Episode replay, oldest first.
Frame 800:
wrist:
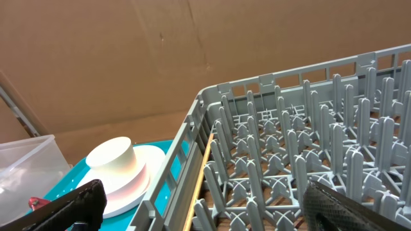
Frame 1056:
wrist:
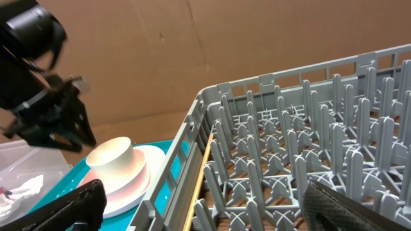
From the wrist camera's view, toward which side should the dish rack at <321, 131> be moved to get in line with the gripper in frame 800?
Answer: left
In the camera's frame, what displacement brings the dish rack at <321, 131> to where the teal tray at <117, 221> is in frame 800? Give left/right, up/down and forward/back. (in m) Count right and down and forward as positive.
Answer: [-0.320, 0.143, 0.005]
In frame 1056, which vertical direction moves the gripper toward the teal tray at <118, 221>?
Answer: down
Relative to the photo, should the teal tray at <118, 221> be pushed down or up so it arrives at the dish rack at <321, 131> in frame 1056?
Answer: up
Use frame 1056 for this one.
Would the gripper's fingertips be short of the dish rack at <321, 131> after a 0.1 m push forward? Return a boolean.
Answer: true
